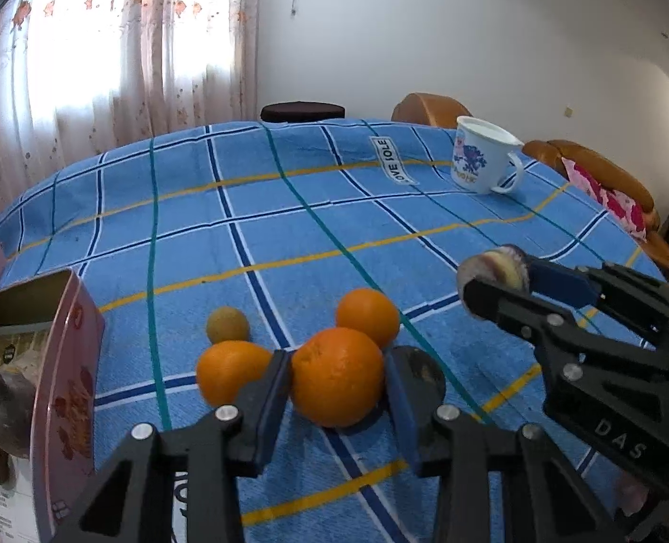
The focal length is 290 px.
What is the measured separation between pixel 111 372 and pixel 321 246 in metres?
0.183

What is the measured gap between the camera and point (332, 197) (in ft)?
1.011

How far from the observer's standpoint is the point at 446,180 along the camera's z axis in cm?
39.4

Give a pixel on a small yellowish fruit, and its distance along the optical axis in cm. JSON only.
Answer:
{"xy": [227, 323], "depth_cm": 14.9}

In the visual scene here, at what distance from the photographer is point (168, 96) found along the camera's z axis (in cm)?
111.9

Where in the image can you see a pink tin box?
[68, 369]

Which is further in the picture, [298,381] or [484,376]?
[484,376]

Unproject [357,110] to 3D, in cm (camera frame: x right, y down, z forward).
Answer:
(18.7, -134.3, 214.7)

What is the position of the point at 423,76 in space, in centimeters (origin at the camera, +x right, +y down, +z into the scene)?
(71.4, -159.5, 189.4)

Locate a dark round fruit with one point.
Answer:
[422, 373]

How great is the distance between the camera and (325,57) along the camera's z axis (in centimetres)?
188.3

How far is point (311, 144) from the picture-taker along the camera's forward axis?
349 millimetres

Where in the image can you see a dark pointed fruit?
(4, 397)

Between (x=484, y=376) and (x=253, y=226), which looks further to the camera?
(x=253, y=226)

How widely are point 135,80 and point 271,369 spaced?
4.607 feet

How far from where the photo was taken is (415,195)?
1.097 feet

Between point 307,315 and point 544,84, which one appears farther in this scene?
point 544,84

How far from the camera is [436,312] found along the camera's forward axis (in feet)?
0.623

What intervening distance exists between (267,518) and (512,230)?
0.354m

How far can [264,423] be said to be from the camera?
0.243 feet

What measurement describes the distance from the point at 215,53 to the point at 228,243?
1964mm
